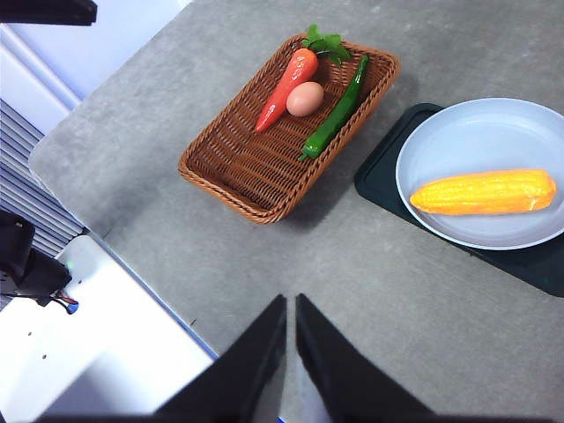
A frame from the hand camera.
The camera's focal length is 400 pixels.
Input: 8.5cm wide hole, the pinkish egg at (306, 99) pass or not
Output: yes
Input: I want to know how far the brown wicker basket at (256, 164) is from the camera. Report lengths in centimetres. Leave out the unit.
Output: 56.2
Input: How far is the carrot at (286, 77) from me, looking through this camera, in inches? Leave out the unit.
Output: 22.3
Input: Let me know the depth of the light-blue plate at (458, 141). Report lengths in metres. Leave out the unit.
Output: 0.483
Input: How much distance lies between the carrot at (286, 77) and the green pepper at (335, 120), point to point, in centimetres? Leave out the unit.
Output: 10.4
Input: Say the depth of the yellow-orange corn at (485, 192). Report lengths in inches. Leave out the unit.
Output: 15.9
